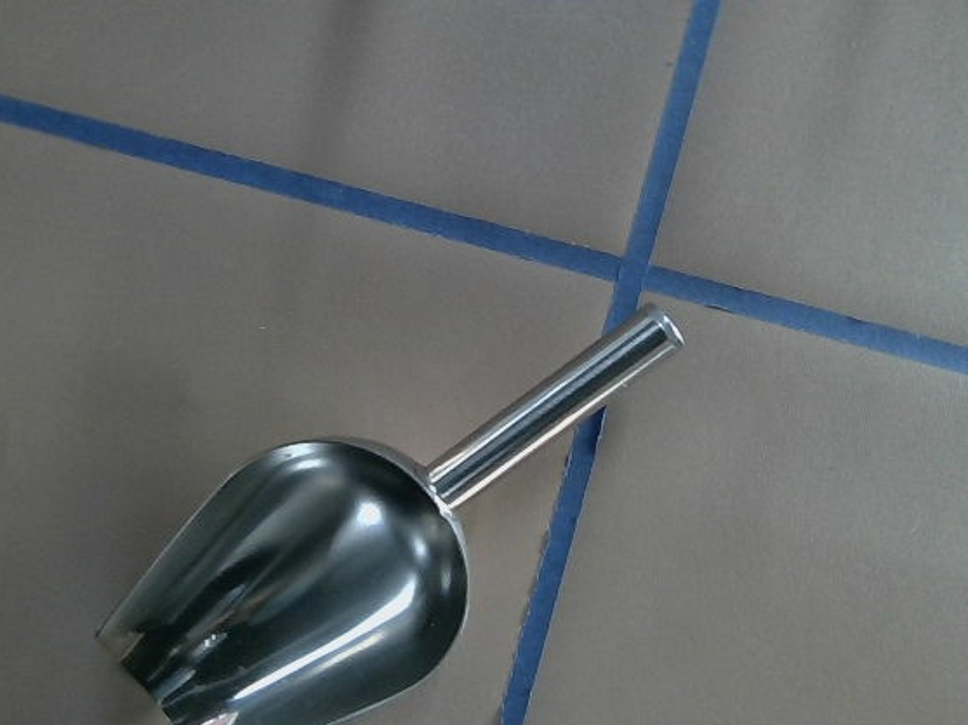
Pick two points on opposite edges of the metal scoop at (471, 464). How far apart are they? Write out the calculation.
Actual size ~ 23.9 cm
Opposite edges: (160, 706), (665, 314)
Apparent size = sqrt((665 - 160)**2 + (706 - 314)**2) = 639 px
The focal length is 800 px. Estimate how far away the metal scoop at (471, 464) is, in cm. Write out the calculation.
Depth = focal length * actual size / apparent size = 800 * 23.9 / 639 = 29.9 cm
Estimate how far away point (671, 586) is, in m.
0.317
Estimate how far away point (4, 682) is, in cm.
32.0
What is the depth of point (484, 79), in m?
0.308
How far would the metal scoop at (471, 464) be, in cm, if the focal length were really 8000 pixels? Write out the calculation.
Depth = focal length * actual size / apparent size = 8000 * 23.9 / 639 = 299.2 cm
